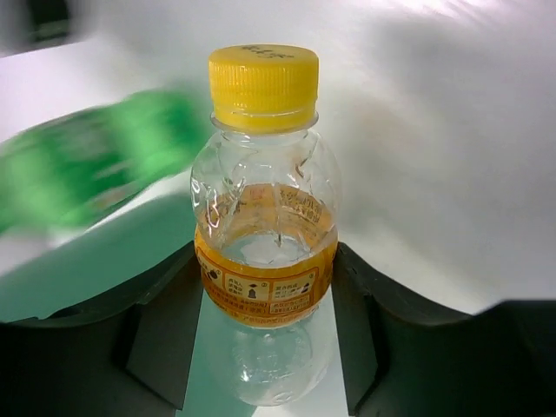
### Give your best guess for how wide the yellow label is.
I'd put it at 4.9cm.

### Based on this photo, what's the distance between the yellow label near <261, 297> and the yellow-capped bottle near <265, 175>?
My estimate is 4.1cm.

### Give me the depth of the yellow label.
Depth: 11.5cm.

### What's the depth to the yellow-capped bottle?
It's about 11.0cm away.

